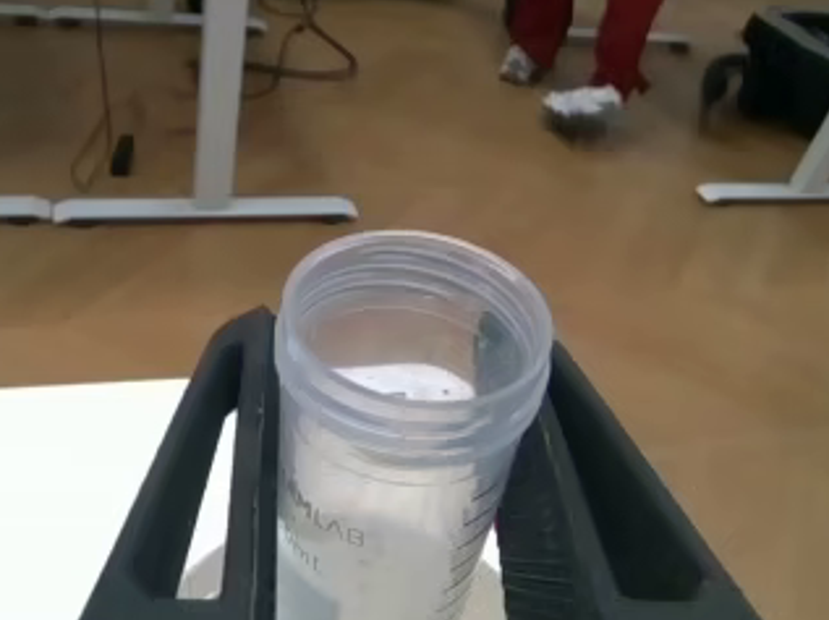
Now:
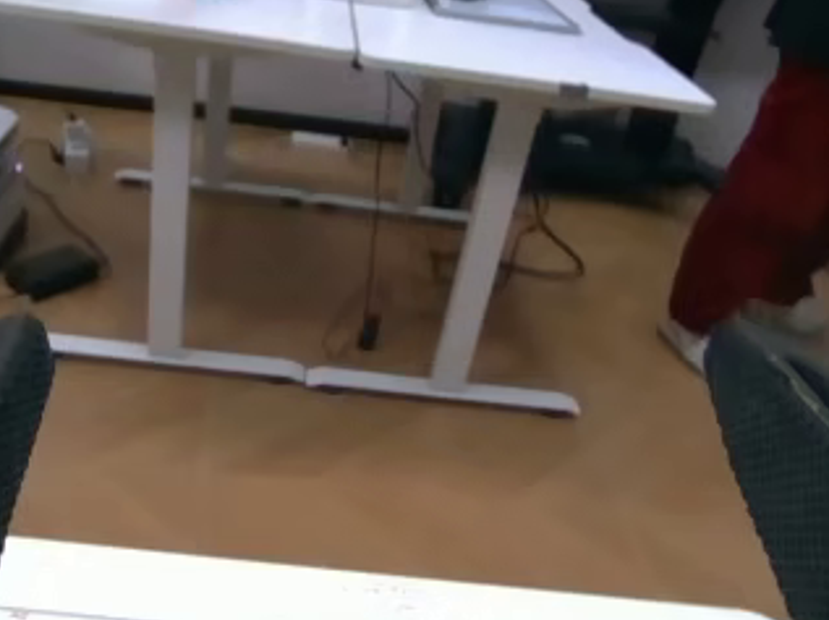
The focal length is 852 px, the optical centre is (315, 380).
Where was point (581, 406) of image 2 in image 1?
[359, 208]
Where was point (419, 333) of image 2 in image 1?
[178, 151]
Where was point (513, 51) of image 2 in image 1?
out of view
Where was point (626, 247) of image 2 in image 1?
[398, 39]
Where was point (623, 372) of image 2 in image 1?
[401, 169]
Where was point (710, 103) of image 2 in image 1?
out of view
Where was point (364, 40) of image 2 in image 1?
out of view
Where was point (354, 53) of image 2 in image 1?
out of view
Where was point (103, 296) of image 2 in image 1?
out of view
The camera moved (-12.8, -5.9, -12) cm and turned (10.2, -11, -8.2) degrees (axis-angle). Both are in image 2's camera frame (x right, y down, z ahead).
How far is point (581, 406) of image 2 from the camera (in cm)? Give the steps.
Match in image 1: (359, 208)
Lens distortion: small
With the camera's turn undone = (359, 208) rotated by (-10.2, 11, 8.2) degrees = (538, 379)
Disparity in x = 538 − 581 = -43 px
Pixels from centre = 538 − 315 = 223 px
Depth = (focal length × move right − pixels from centre × move ahead) ÷ disparity = (852 × (-12.8) − 223 × (-12)) ÷ (-43) = (-10905.6 − (-2676)) ÷ (-43) = -8229.6 ÷ (-43) = 191.4 cm
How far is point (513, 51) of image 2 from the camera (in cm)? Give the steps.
Match in image 1: out of view, so can't triangulate
Depth by eye ≈ 148.4 cm
